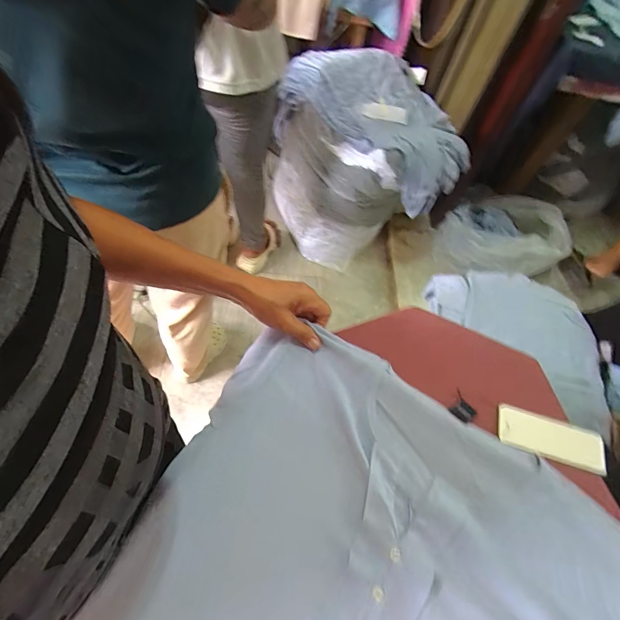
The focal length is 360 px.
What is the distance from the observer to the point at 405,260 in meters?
1.61

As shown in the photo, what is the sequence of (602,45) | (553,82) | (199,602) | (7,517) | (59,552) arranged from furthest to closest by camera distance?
1. (553,82)
2. (602,45)
3. (199,602)
4. (59,552)
5. (7,517)

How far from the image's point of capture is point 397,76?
121.7 centimetres

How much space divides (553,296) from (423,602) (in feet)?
2.27

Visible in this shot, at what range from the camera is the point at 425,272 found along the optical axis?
61.60 inches

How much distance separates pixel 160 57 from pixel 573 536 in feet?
2.14

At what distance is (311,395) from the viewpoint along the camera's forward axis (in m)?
0.42

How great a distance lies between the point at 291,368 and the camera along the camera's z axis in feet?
1.44

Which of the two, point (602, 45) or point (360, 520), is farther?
point (602, 45)

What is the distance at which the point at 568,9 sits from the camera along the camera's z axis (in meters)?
1.14

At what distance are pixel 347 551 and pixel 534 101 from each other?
1555mm

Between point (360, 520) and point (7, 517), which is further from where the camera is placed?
point (360, 520)

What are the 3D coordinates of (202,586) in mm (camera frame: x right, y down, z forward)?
(-99, 256, 329)

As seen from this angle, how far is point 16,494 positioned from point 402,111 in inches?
52.26

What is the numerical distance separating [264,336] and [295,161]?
1193mm

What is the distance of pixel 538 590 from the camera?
34.5 cm

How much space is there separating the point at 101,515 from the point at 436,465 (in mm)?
332

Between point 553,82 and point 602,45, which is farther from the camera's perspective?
point 553,82

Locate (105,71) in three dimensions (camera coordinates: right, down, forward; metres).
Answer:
(-0.202, -0.236, 0.358)

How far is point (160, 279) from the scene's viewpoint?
407mm

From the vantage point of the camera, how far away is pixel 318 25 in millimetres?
1447

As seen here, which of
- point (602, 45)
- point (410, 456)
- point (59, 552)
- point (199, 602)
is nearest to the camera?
point (59, 552)

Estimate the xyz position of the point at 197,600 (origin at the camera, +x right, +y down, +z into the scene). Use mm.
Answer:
(-101, 264, 323)
